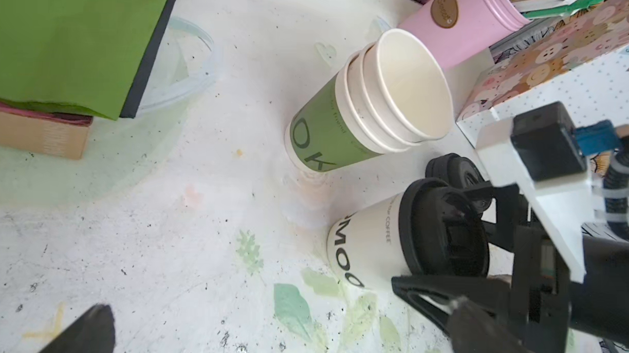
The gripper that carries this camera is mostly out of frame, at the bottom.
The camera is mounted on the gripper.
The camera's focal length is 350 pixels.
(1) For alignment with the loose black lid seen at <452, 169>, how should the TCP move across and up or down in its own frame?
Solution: right by 227 millimeters / down by 162 millimeters
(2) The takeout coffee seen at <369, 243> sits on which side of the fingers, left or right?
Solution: right
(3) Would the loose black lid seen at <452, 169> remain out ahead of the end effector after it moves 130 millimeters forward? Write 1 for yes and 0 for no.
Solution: 1
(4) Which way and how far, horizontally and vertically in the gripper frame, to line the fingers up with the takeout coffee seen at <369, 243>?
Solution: right by 72 millimeters / down by 119 millimeters
